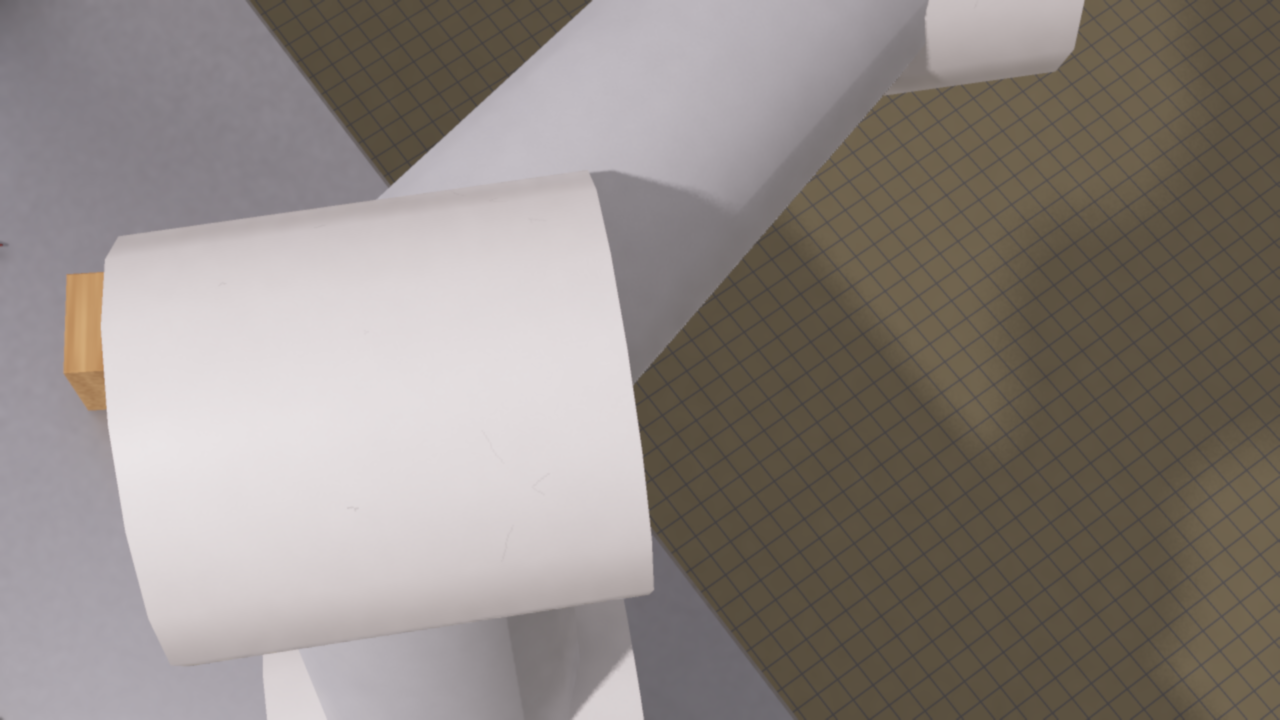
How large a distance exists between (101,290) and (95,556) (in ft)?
0.379

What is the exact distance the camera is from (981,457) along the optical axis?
1.675m

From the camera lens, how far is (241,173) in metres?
0.973

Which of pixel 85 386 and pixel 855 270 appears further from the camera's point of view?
pixel 855 270

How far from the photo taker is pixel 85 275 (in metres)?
0.901

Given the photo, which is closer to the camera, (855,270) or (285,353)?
(285,353)

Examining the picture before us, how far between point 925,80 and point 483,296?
243 millimetres

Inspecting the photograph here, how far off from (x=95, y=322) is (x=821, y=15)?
0.428 meters

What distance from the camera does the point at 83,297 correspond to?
0.897 m

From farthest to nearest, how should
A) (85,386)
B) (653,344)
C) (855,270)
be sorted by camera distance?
(855,270) > (85,386) > (653,344)

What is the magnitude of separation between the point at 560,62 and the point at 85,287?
412 millimetres

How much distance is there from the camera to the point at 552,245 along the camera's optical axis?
0.475 metres

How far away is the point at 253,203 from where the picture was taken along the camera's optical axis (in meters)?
0.967

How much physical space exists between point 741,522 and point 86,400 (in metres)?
0.813

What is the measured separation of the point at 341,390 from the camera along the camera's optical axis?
458 millimetres

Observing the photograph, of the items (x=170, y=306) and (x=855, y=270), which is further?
(x=855, y=270)

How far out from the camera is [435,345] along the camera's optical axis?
18.21 inches

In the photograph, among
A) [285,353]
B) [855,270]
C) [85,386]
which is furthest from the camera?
[855,270]

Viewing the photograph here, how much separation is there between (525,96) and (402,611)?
14.2cm

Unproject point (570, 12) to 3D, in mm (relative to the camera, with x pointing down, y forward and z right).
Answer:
(-306, 1829, -61)

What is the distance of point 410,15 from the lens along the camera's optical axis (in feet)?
5.993

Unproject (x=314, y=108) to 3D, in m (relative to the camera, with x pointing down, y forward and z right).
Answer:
(-0.119, 0.986, -0.155)

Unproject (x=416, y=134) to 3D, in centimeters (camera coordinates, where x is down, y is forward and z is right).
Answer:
(-19.3, 178.2, -19.2)
